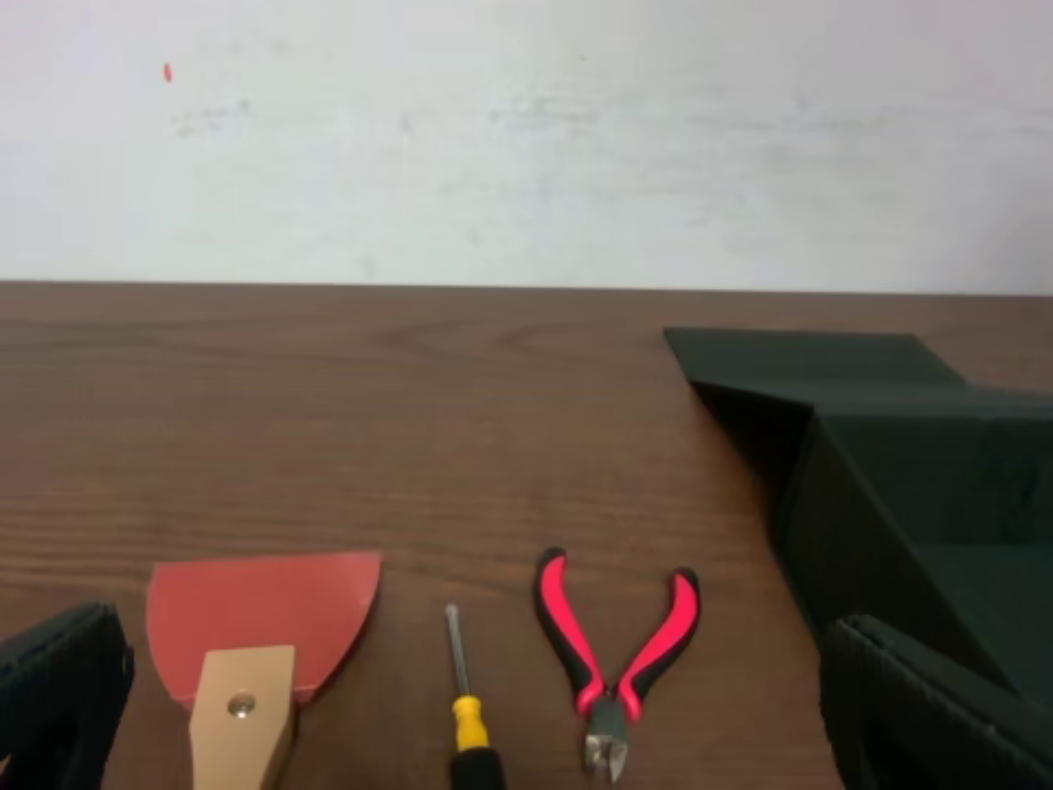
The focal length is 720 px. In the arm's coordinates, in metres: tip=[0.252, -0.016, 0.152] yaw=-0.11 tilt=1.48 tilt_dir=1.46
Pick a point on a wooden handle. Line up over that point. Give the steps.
Wooden handle: at (242, 709)
Going straight down, the gripper lands: below the image
Gap right in the image ≈ -0.081 m
Gap up in the image ≈ 0.097 m
Image right, in the arm's axes = (cos(yaw), sin(yaw)) = (cos(-0.11), sin(-0.11)) = (0.994, -0.110)
Image up, in the arm's axes = (-sin(yaw), cos(yaw)) = (0.110, 0.994)
Move = gap right · image right + gap up · image up = -0.081 · (0.994, -0.110) + 0.097 · (0.110, 0.994) = (-0.070, 0.105) m
Target = tip + move = (0.252, -0.016) + (-0.070, 0.105) = (0.182, 0.089) m
Length of the move = √((-0.070)² + 0.105²) = 0.126 m
Lined up before the move (within 0.02 m)? 0.126 ≥ 0.02, so no
